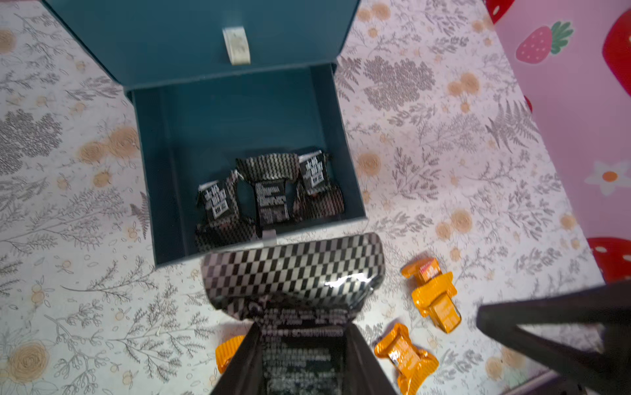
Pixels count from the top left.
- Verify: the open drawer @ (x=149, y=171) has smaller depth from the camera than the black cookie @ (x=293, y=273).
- nope
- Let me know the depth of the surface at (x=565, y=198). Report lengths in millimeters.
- 410 mm
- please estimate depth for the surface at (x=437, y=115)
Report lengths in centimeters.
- 39.6 cm
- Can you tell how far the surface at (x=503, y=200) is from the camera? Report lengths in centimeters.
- 38.6 cm
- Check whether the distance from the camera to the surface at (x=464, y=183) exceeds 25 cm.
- yep
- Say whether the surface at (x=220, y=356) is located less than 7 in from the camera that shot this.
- nope
